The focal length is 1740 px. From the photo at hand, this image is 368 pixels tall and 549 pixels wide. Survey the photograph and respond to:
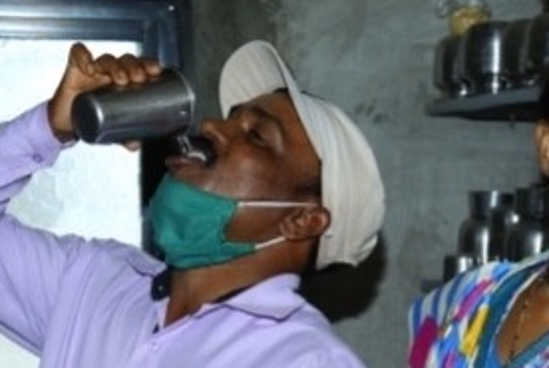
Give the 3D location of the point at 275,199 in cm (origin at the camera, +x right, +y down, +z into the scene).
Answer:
(0, 2, 201)

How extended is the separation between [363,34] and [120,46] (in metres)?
0.61

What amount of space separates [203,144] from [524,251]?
1619 mm

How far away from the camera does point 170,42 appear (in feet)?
14.2

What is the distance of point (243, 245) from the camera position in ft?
6.58

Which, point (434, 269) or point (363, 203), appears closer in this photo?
point (363, 203)

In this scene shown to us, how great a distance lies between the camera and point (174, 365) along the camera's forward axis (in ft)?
6.30

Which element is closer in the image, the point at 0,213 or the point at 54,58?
the point at 0,213

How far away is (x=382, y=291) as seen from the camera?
14.3 ft

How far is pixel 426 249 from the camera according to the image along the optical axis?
4.38m

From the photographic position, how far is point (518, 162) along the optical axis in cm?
444

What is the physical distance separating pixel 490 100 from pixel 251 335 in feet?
6.52

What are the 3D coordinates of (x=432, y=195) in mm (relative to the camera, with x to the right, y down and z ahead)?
(398, 30, 4387)

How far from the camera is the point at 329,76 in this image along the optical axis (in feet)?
14.2

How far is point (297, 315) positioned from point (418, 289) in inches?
97.8

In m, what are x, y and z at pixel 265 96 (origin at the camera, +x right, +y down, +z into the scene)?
(-0.01, -0.10, 2.09)

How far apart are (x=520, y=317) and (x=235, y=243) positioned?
36 centimetres

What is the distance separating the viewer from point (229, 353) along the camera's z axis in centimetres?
190

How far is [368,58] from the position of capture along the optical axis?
4.36 m

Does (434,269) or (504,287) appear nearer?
(504,287)

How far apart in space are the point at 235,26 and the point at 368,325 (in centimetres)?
81
